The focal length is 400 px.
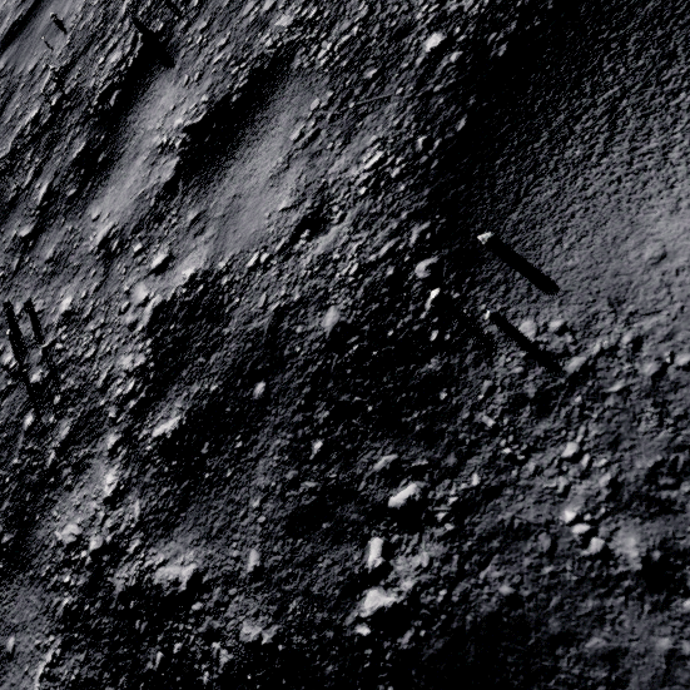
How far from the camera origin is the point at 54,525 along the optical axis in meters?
1.43

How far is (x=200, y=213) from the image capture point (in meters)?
1.51

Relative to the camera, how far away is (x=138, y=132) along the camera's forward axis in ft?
6.41

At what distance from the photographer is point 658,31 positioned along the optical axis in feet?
2.87

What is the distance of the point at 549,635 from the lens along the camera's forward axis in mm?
692

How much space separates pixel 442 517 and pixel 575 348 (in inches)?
16.6

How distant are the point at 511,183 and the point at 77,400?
171cm

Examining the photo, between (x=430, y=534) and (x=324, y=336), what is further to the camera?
(x=324, y=336)

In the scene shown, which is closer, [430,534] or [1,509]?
[430,534]

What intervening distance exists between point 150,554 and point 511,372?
112 centimetres

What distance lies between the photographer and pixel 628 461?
27.8 inches

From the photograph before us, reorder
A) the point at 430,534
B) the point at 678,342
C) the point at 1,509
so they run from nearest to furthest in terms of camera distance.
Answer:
the point at 678,342
the point at 430,534
the point at 1,509

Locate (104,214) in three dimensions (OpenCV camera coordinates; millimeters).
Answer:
(-1170, -633, 1893)

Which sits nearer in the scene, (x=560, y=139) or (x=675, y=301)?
(x=675, y=301)

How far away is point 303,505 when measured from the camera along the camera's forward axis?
972mm

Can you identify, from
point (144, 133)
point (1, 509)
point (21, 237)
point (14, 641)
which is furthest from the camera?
point (21, 237)

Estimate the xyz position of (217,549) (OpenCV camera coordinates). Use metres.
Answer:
(-0.34, 0.54, 1.06)

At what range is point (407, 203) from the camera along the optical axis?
106cm

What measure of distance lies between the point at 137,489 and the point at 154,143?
154 centimetres

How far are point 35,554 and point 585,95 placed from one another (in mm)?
2195

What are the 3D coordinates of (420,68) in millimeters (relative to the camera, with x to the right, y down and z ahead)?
(217, -808, 1170)

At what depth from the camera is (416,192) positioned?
1.06 m

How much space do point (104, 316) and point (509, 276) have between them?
61.6 inches
